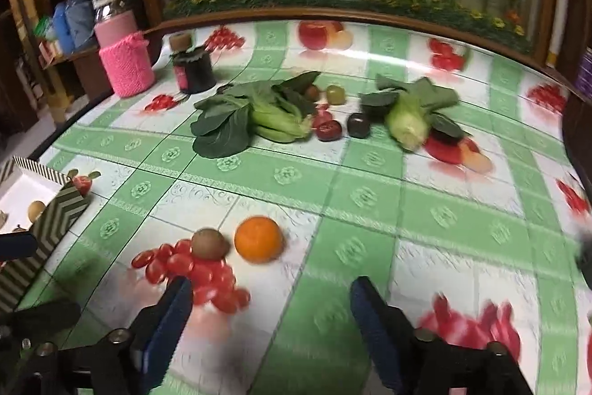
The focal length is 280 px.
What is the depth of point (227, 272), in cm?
17.8
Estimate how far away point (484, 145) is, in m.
0.249
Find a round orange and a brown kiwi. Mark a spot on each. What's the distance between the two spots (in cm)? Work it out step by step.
Round orange: at (258, 238), depth: about 16.7 cm
Brown kiwi: at (210, 243), depth: about 17.6 cm
Gap in the image plane: about 3.2 cm
Depth gap = 17.6 - 16.7 = 0.9 cm
Straight-line distance = sqrt(gap in the image plane^2 + depth gap^2) = sqrt(3.2^2 + 0.9^2) = 3.3 cm
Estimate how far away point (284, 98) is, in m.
0.274
